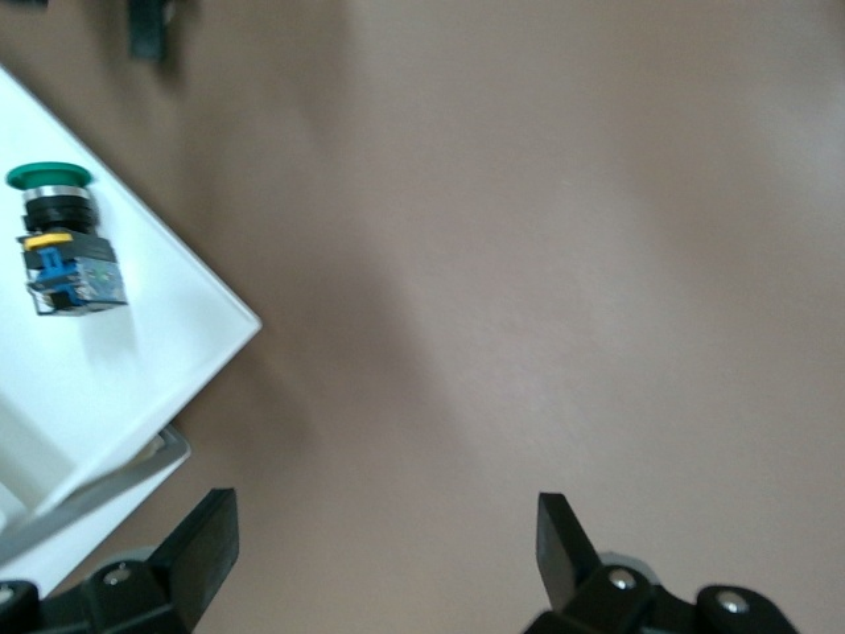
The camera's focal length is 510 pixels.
the drawer at 159,342 horizontal side vs hand = Left
the button at 52,238 side relative to gripper (left/right) = Left
the button at 52,238 height off gripper centerline, wrist view = Up by 0.089 meters
